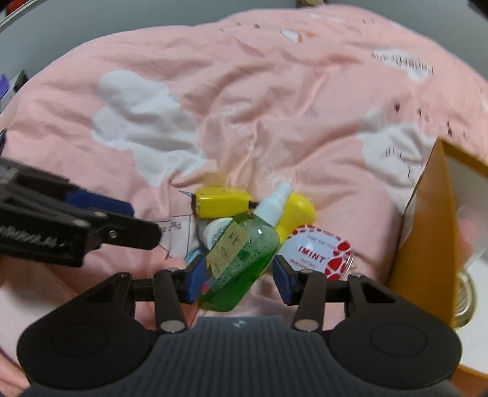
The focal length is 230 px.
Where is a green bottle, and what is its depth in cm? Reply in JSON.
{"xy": [248, 244], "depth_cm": 16.9}
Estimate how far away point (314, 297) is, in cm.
7.3
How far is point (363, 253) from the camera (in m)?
0.18
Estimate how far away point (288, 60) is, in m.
0.30
